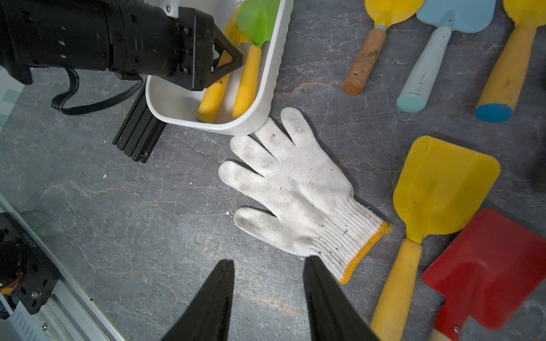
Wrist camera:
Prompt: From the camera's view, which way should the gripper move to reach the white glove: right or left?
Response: right

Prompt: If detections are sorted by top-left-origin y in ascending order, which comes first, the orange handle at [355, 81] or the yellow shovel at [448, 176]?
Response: the orange handle

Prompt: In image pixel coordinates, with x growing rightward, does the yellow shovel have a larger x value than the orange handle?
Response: yes

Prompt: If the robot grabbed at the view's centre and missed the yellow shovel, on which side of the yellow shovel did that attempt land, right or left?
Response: left

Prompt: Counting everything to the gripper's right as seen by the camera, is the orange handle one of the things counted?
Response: yes

